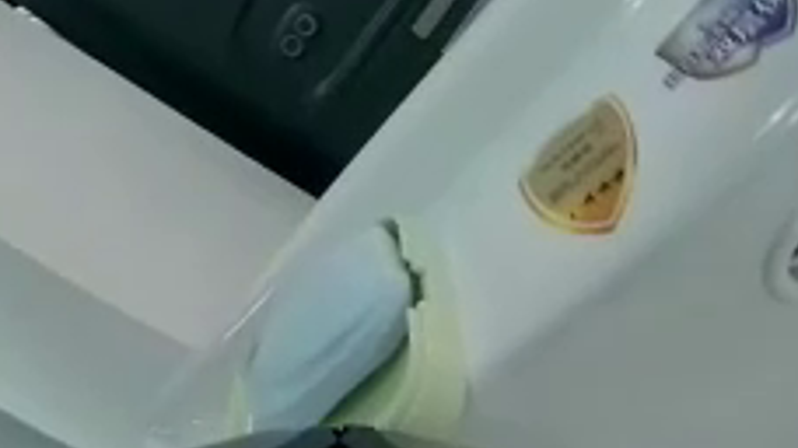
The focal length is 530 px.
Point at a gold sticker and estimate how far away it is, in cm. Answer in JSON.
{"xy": [575, 183], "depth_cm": 13.9}
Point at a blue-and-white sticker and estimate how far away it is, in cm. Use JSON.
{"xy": [747, 15], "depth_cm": 11.0}
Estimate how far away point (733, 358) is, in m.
0.113
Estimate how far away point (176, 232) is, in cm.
38.7
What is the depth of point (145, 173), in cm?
41.0
